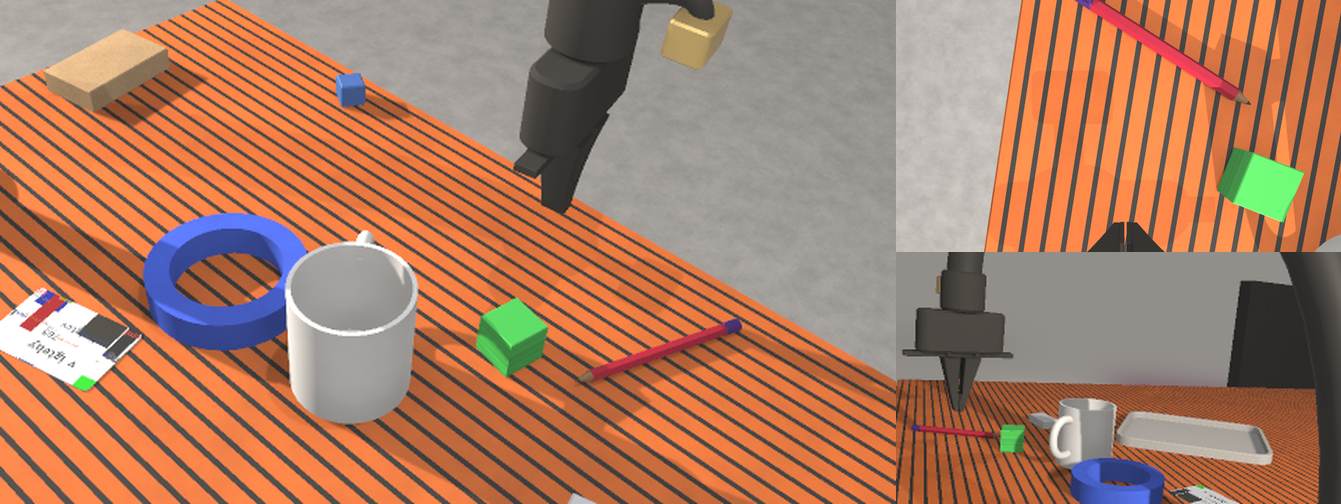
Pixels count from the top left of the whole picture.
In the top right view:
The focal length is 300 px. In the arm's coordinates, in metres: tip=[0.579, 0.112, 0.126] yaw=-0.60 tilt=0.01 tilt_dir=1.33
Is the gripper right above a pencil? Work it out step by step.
Pencil: at (1165, 50)
Where the gripper would land: (1125, 201)
Gap right in the image ≈ 0.027 m
Gap up in the image ≈ 0.101 m
Image right, in the arm's axes = (cos(yaw), sin(yaw)) = (cos(-0.60), sin(-0.60)) = (0.825, -0.565)
Image up, in the arm's axes = (-sin(yaw), cos(yaw)) = (0.565, 0.825)
Move = gap right × image right + gap up × image up = 0.027 × (0.825, -0.565) + 0.101 × (0.565, 0.825) = (0.079, 0.068) m
Target = tip + move = (0.579, 0.112) + (0.079, 0.068) = (0.658, 0.180) m
Distance to move = √(0.079² + 0.068²) = 0.104 m
Lined up (within 0.02 m)? 0.104 ≥ 0.02, so no
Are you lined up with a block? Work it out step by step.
Block: at (1259, 183)
Where the gripper would land: (1125, 201)
Gap right in the image ≈ 0.077 m
Gap up in the image ≈ 0.019 m
Image right, in the arm's axes = (cos(yaw), sin(yaw)) = (cos(-0.60), sin(-0.60)) = (0.825, -0.565)
Image up, in the arm's axes = (-sin(yaw), cos(yaw)) = (0.565, 0.825)
Move = gap right × image right + gap up × image up = 0.077 × (0.825, -0.565) + 0.019 × (0.565, 0.825) = (0.074, -0.028) m
Target = tip + move = (0.579, 0.112) + (0.074, -0.028) = (0.653, 0.084) m
Distance to move = √(0.074² + (-0.028)²) = 0.079 m
Lined up (within 0.02 m)? 0.079 ≥ 0.02, so no
